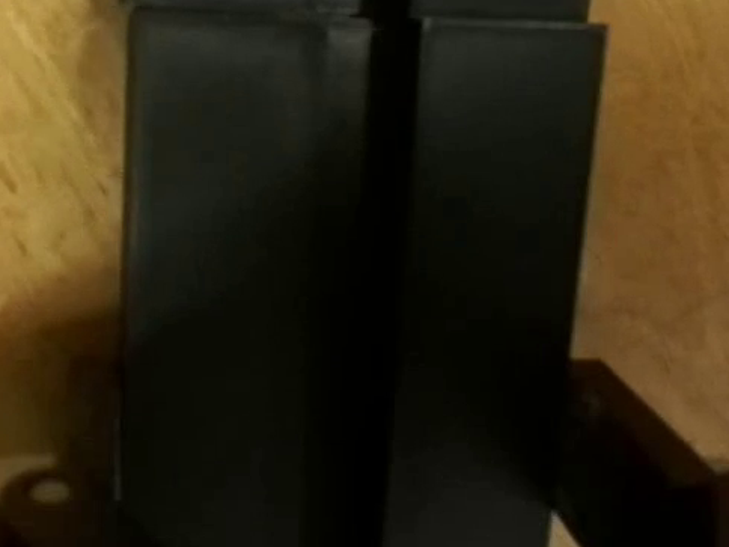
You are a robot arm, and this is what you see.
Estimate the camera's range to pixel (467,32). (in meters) 0.15 meters.
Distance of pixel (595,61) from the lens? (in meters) 0.16 meters, roughly.
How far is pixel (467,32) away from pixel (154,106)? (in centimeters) They're about 4 centimeters apart.
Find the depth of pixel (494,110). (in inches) Approximately 6 inches.
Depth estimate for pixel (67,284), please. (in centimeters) Around 16 centimeters.
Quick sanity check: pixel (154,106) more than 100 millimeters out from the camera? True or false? True
